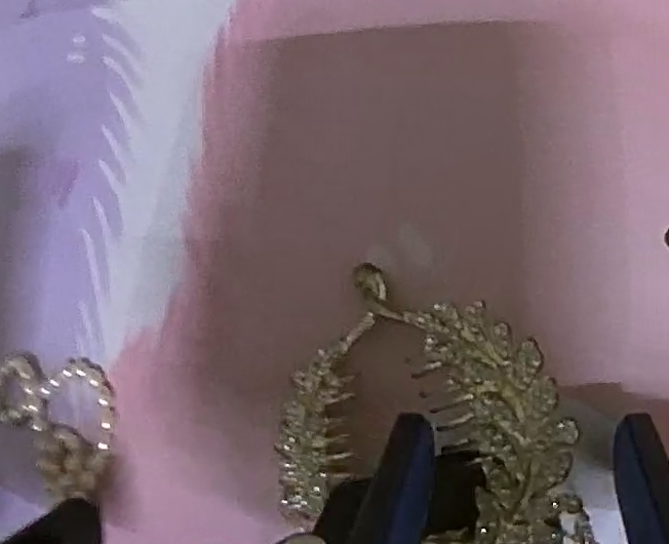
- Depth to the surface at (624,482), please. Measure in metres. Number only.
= 0.100
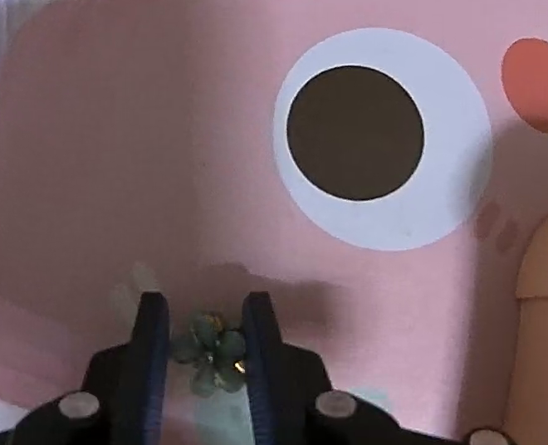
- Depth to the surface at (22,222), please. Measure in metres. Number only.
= 0.141
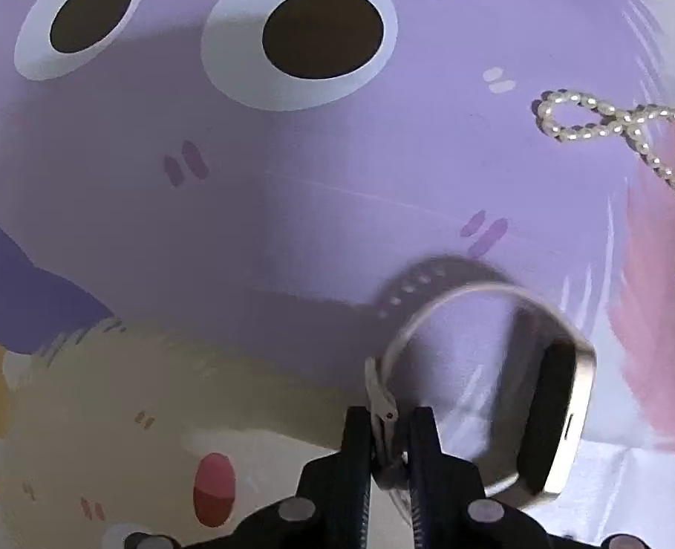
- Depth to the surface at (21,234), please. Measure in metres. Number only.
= 0.138
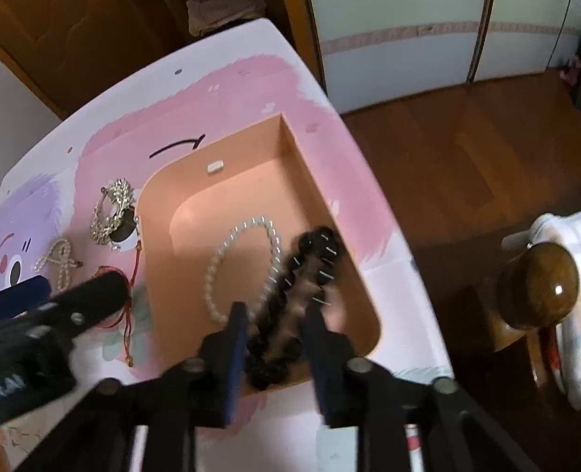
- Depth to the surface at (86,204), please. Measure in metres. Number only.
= 0.284
